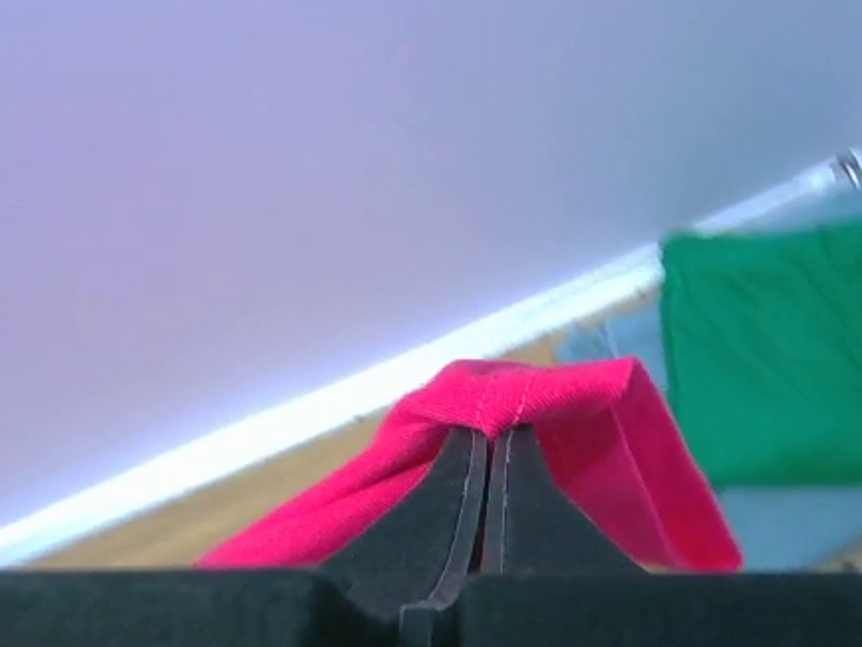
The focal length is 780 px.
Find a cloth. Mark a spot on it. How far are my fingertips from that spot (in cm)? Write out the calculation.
Where the fingertips would meet: at (495, 435), depth ≈ 14.9 cm
Cloth: at (821, 368), depth ≈ 51.9 cm
Ahead = object depth − fingertip depth = 51.9 − 14.9 = 37.0 cm
Right of the fingertips ≈ 20.2 cm
Down from the fingertips ≈ 0.5 cm
Distance = √(ahead² + right² + down²) = √(37.0² + 20.2² + 0.5²) = 42.2 cm
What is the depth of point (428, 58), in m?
0.442
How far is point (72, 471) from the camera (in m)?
0.653
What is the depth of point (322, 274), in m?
0.561
